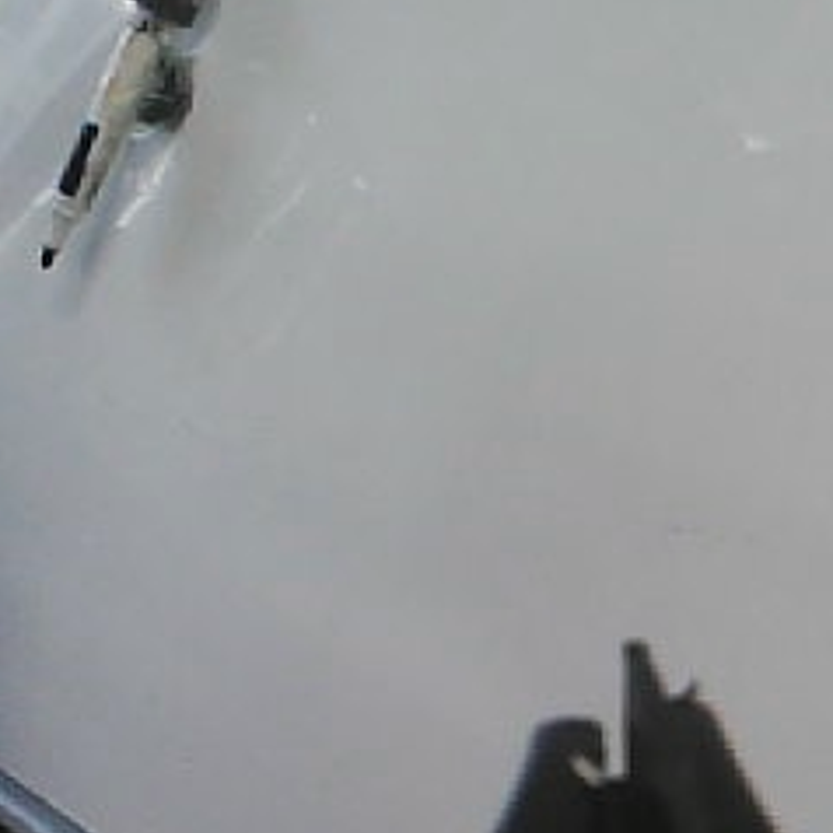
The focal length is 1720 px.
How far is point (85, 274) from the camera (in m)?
0.670
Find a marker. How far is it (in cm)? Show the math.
Position in the image: (173, 1)
Edges: (101, 90), (179, 120)
Apparent size = sqrt((179 - 101)**2 + (120 - 90)**2) = 84 px
Real size ~ 3.0 cm
Distance = focal length * real size / apparent size = 1720 * 3.0 / 84 = 61.4 cm
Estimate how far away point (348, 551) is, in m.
0.580
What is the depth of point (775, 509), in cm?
48.6
